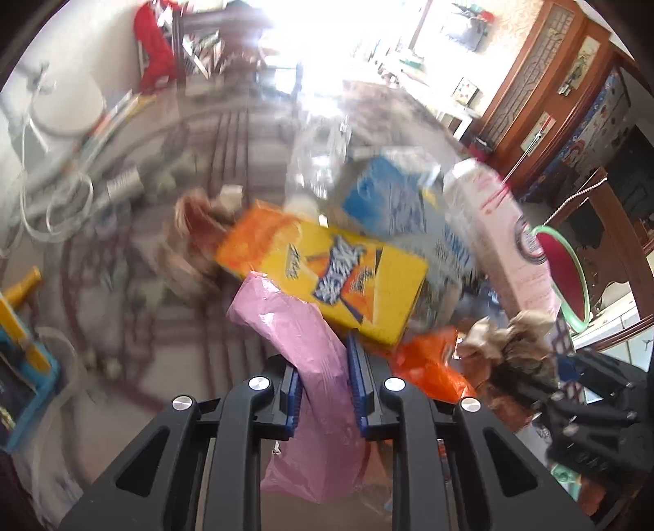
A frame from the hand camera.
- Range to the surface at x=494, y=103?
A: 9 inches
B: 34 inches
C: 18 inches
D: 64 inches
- D
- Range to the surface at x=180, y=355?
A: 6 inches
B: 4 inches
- A
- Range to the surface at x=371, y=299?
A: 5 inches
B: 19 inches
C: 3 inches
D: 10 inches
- A
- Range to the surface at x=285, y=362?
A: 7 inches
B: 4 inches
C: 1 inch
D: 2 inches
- B
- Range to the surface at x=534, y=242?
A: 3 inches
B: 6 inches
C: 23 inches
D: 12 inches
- B
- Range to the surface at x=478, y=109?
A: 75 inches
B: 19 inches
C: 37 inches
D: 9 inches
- A
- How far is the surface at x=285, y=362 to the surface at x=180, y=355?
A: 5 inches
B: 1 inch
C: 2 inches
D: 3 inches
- A
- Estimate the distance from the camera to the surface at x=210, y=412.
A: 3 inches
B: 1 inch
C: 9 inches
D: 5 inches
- A
